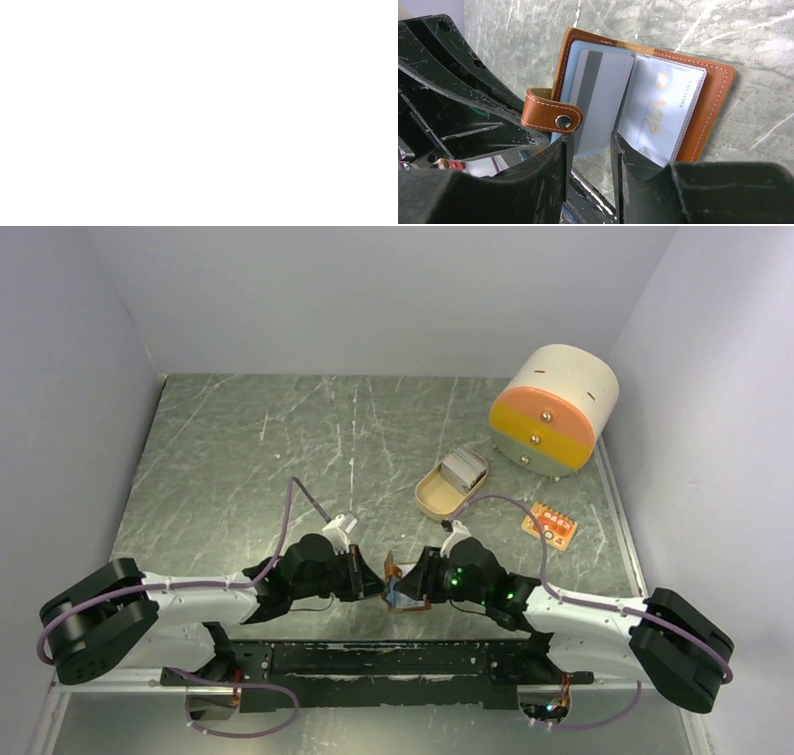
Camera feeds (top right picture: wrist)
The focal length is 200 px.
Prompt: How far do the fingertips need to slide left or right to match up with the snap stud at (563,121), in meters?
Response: 0.017 m to the left.

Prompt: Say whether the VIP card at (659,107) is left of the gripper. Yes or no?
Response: No.

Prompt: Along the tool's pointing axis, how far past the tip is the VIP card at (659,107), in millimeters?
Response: 17 mm.

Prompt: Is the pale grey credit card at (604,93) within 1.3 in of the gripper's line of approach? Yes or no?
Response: Yes.

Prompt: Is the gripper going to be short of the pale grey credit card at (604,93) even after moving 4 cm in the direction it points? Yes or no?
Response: No.

